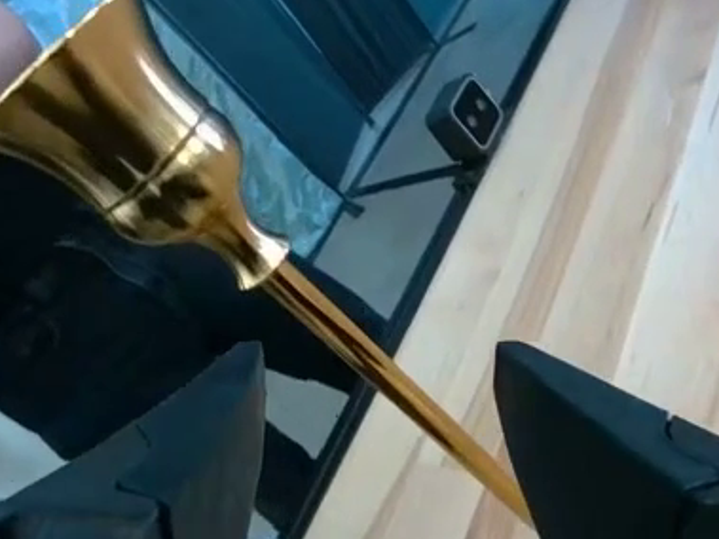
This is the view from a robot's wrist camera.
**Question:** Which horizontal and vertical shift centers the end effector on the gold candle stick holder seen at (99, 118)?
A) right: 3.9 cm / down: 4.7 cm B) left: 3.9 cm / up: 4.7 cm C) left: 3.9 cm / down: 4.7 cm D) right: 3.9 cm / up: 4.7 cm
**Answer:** B

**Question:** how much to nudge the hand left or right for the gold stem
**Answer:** Left: 1.9 cm

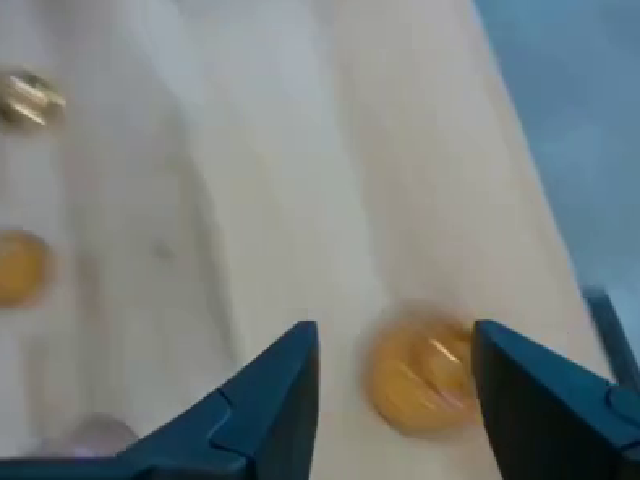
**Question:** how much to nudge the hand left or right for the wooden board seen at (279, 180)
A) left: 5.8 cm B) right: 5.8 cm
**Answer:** A

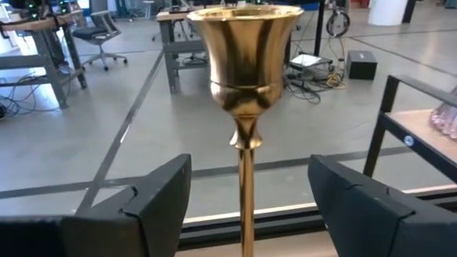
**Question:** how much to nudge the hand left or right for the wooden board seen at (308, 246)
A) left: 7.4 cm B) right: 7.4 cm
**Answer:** B

